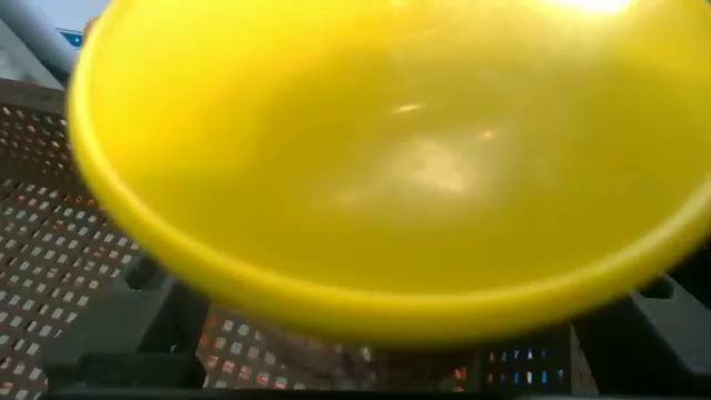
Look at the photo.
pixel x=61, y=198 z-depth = 0.284 m
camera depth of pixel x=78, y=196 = 0.282 m
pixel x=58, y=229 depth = 0.270 m
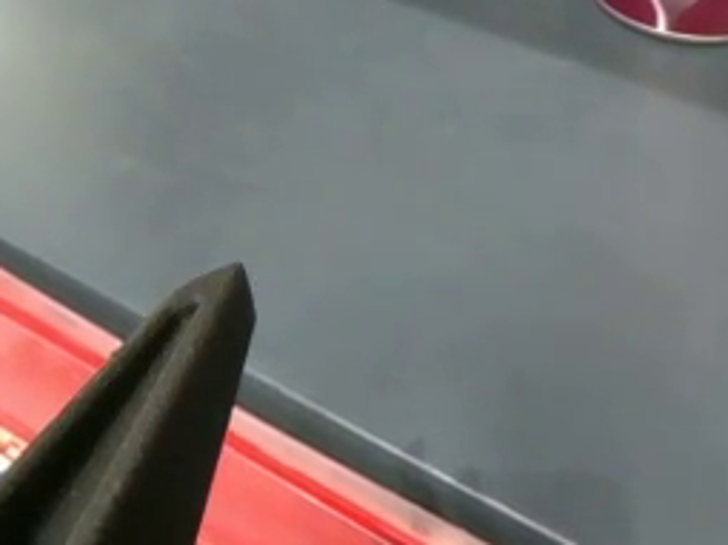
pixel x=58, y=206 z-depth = 0.243 m
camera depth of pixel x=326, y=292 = 0.211 m
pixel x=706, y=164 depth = 0.218 m
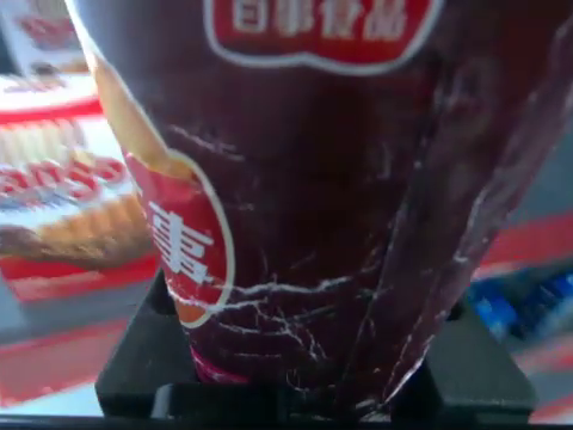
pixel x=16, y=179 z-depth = 0.191 m
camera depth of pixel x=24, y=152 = 0.184 m
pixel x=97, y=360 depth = 0.253 m
